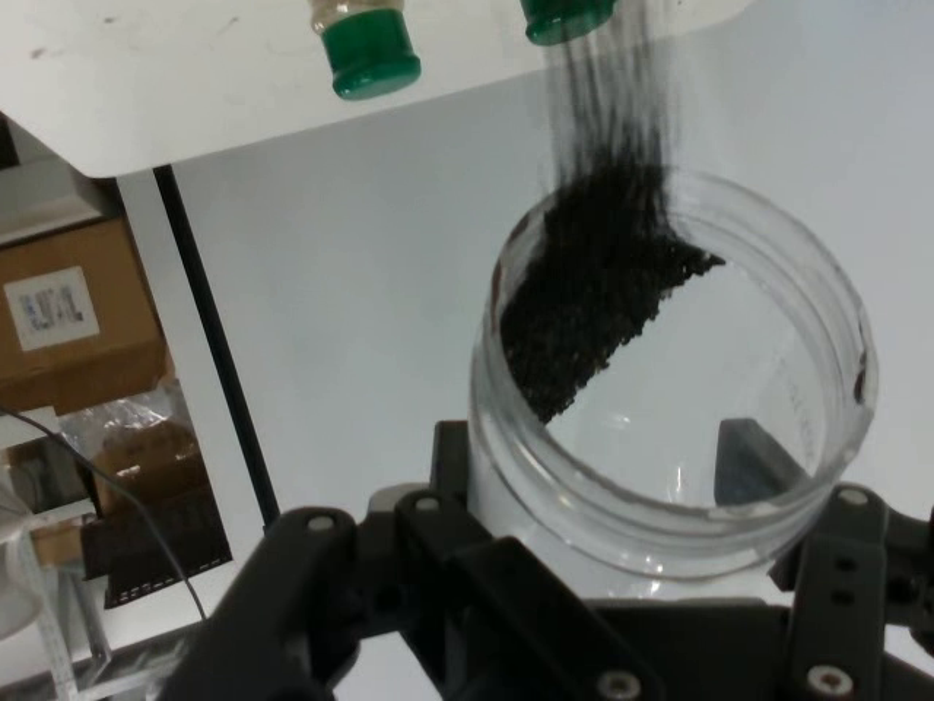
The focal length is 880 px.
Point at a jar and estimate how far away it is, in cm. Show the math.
Location: (374, 62)
Edges: (327, 53), (406, 32)
Size in pixels = √((406 − 327)² + (53 − 32)²) = 82 px
True size ≈ 3.2 cm
Depth = focal length × true size ÷ size in pixels = 880 × 3.2 ÷ 82 = 34.3 cm
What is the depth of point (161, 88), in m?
0.566
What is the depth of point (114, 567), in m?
1.665
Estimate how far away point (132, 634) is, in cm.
335.4
